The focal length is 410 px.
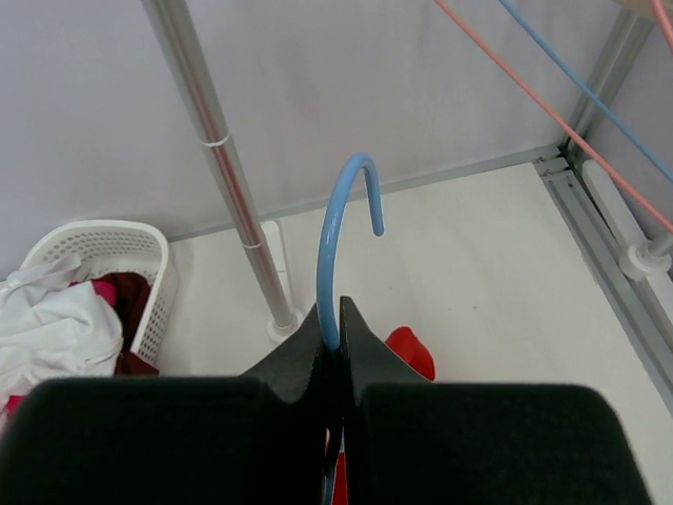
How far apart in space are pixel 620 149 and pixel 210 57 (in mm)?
598

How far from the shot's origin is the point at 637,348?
0.536 meters

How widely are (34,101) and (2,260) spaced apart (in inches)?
14.14

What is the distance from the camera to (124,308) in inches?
21.88

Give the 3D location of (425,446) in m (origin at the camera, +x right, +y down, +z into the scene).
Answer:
(0.006, 0.015, 0.031)

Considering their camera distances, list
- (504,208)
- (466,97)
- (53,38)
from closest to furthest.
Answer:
(53,38) < (466,97) < (504,208)

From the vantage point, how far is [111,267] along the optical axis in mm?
682

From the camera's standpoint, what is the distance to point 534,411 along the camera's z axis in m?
0.033

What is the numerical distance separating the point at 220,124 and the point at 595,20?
532 mm

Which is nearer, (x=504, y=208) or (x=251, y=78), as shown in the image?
(x=251, y=78)

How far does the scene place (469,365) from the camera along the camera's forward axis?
54.3cm

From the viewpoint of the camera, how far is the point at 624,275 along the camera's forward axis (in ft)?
1.940

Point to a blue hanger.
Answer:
(334, 226)

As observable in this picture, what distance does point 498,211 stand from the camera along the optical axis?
65.2 cm

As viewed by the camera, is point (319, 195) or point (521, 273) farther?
point (319, 195)

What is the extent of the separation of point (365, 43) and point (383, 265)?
0.307m

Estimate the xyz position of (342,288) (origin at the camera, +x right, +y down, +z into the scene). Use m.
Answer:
(0.002, 0.051, 0.621)

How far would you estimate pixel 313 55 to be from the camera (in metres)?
0.485
